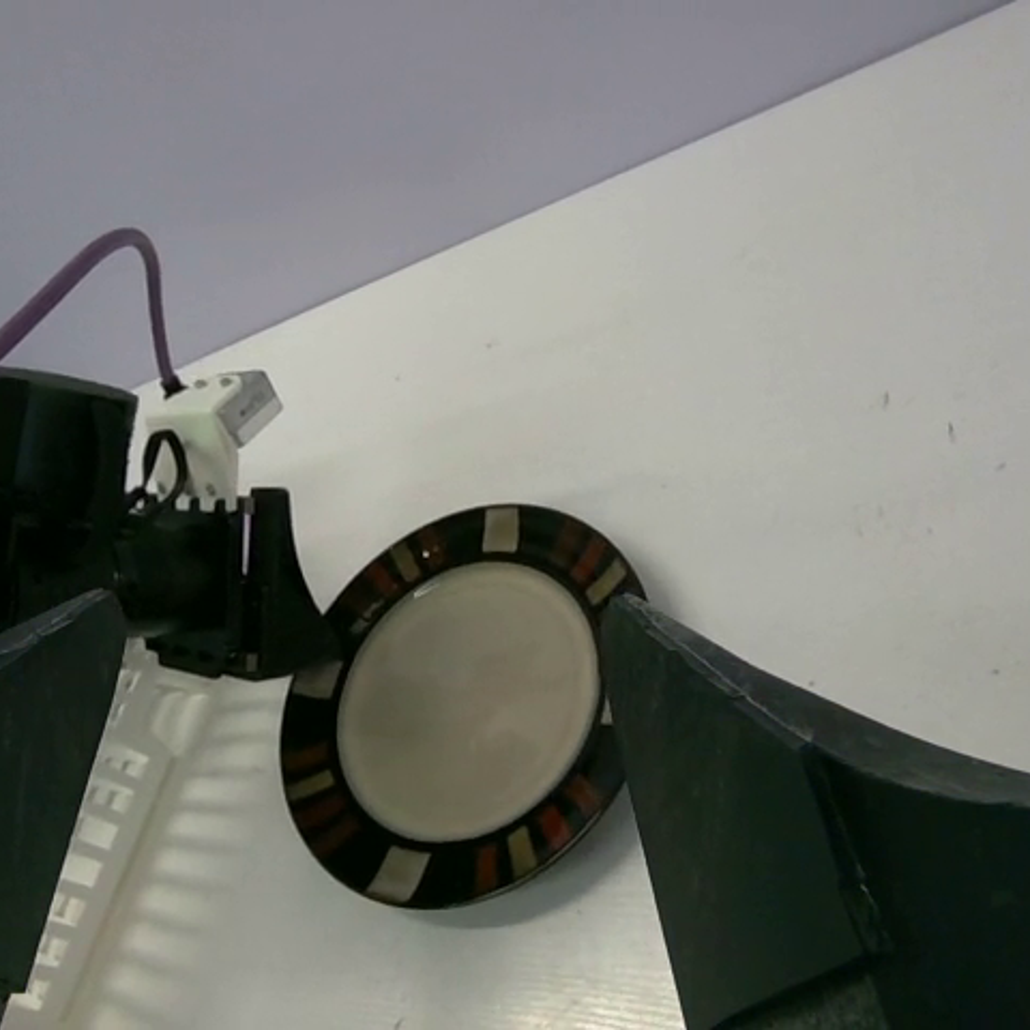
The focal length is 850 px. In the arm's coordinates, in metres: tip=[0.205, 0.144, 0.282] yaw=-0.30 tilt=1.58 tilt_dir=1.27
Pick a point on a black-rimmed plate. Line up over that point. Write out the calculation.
Black-rimmed plate: at (449, 756)
Spot straight below the gripper: (779, 944)
Offset right in the image ≈ -0.134 m
Offset up in the image ≈ 0.103 m
Image right, in the arm's axes = (cos(yaw), sin(yaw)) = (cos(-0.30), sin(-0.30)) = (0.955, -0.296)
Image up, in the arm's axes = (-sin(yaw), cos(yaw)) = (0.296, 0.955)
Move = offset right · image right + offset up · image up = -0.134 · (0.955, -0.296) + 0.103 · (0.296, 0.955) = (-0.097, 0.138) m
Goal = tip + move = (0.205, 0.144) + (-0.097, 0.138) = (0.108, 0.282) m
Distance to move = √((-0.097)² + 0.138²) = 0.169 m
Lined up before moving (within 0.02 m)? 0.169 ≥ 0.02, so no
